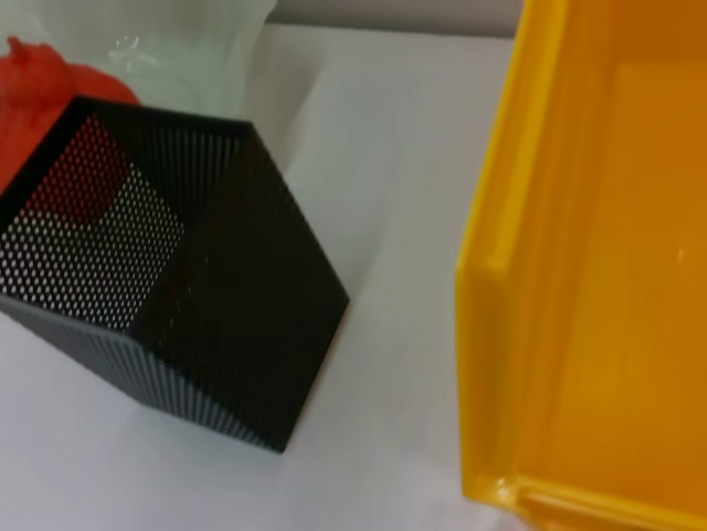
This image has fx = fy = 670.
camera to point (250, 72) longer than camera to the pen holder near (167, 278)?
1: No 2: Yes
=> 2
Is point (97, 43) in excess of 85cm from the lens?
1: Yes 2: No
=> 2
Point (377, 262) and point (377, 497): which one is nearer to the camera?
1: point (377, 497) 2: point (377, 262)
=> 1
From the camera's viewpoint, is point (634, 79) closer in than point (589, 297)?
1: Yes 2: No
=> 2
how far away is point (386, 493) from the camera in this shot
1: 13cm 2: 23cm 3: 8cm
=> 2
